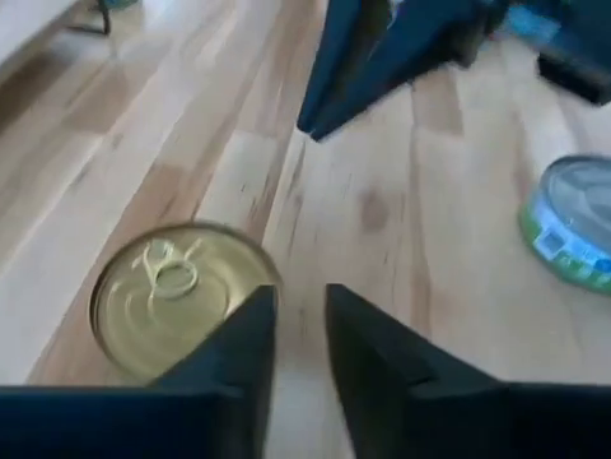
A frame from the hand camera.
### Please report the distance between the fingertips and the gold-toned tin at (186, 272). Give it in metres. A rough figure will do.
0.13 m

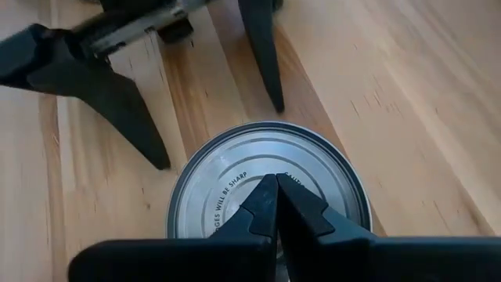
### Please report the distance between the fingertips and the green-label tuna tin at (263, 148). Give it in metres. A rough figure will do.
0.03 m

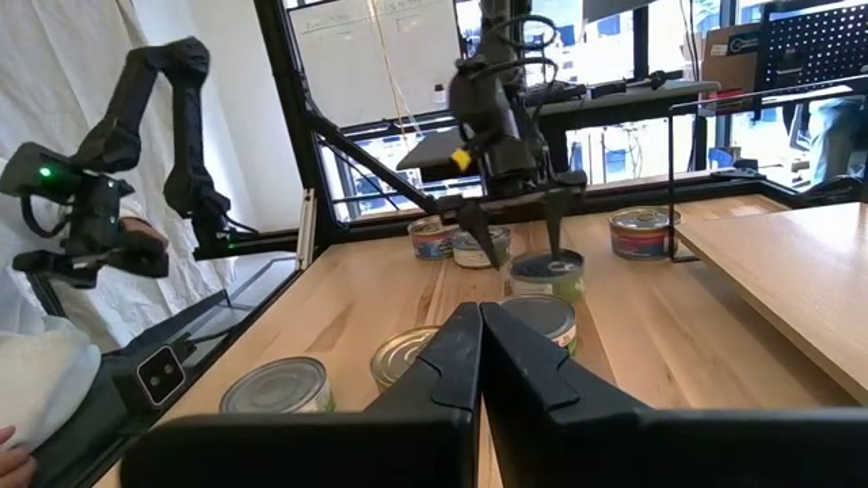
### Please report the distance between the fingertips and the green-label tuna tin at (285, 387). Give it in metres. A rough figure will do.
0.29 m

